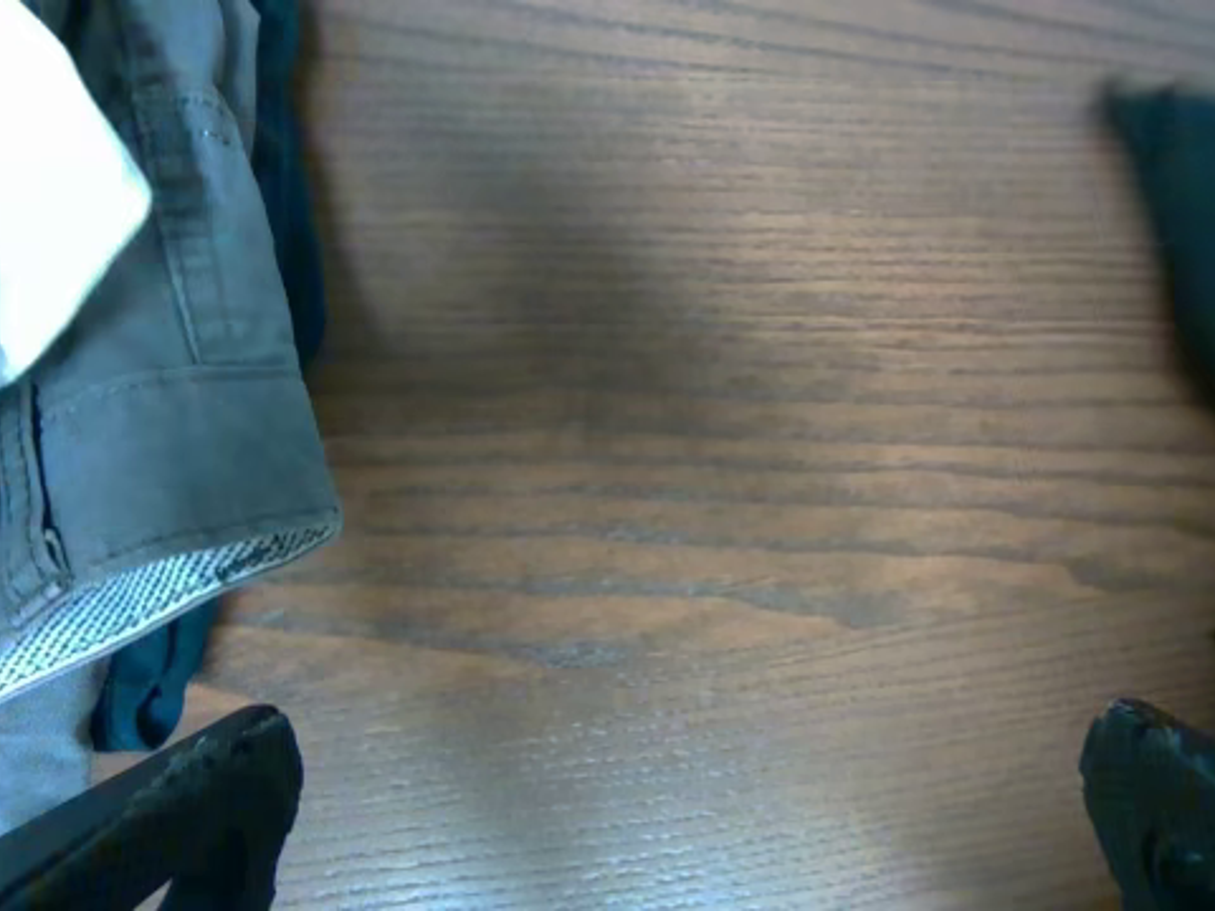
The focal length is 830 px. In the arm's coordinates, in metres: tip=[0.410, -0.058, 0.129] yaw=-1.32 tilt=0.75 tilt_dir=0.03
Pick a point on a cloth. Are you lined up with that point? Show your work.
Cloth: pixel (135, 717)
Spot straight below the gripper: (591, 710)
Offset right in the picture ~ -0.100 m
Offset up in the picture ~ -0.001 m
Picture right, in the arm's axes = (cos(yaw), sin(yaw)) = (cos(-1.32), sin(-1.32)) = (0.248, -0.969)
Picture up, in the arm's axes = (-sin(yaw), cos(yaw)) = (0.969, 0.248)
Move = offset right * picture right + offset up * picture up = -0.100 * (0.248, -0.969) + (-0.001) * (0.969, 0.248) = (-0.026, 0.097) m
Goal = tip + move = (0.410, -0.058) + (-0.026, 0.097) = (0.384, 0.039) m
Length of the move = sqrt((-0.026)**2 + 0.097**2) = 0.100 m
Lined up (within 0.02 m)? 0.100 >= 0.02, so no
